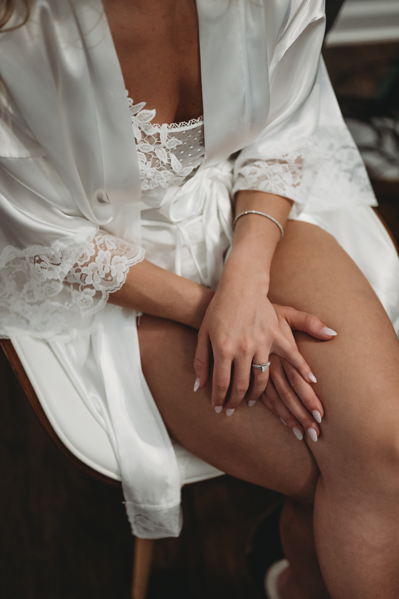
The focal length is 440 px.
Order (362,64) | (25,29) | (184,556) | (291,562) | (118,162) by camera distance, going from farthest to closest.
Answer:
(362,64)
(184,556)
(291,562)
(118,162)
(25,29)

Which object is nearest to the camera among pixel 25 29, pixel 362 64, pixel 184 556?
pixel 25 29

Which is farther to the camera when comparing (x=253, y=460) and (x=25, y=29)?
(x=253, y=460)

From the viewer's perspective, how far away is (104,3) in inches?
22.9

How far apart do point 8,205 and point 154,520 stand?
593 millimetres

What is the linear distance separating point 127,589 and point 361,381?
2.94ft

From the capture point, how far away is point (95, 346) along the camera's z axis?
2.69 ft

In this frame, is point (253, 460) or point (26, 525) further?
point (26, 525)

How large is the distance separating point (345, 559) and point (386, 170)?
183 centimetres

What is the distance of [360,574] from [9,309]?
27.7 inches

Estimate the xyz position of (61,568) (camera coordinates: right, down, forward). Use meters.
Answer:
(-0.36, 0.71, 1.17)

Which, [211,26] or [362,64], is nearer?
[211,26]

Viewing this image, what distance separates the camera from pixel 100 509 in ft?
4.17

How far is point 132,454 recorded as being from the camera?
2.52 ft

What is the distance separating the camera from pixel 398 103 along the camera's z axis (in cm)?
224

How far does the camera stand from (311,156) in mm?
850

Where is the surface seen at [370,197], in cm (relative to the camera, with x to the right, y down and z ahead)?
(38, -23, 99)

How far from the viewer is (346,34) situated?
271 cm

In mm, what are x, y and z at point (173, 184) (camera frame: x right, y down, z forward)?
(-46, -200, 775)

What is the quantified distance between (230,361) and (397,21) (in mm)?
2924

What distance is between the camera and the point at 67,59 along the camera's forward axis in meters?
0.57

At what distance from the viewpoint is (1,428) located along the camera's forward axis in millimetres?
1441

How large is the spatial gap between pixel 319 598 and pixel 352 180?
82 centimetres
